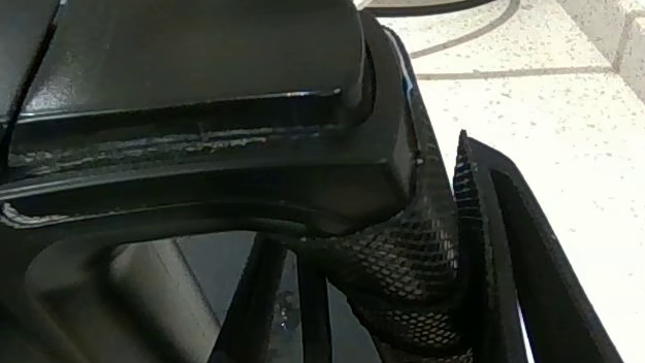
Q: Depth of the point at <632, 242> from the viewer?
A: 34.7 cm
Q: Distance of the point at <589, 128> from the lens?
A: 41.2 cm
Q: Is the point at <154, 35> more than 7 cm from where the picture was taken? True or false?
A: true
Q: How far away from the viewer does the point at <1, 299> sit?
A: 8.9 cm
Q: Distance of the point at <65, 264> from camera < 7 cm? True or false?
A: false
